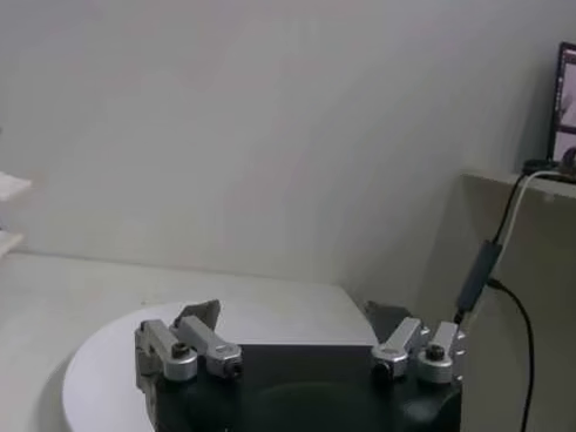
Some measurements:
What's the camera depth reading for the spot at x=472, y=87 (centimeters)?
72.9
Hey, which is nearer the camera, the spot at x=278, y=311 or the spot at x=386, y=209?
spot at x=278, y=311
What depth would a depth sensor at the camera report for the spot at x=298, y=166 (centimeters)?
70.0
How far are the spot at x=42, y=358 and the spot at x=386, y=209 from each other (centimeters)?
59.1
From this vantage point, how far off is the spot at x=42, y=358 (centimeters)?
40.9
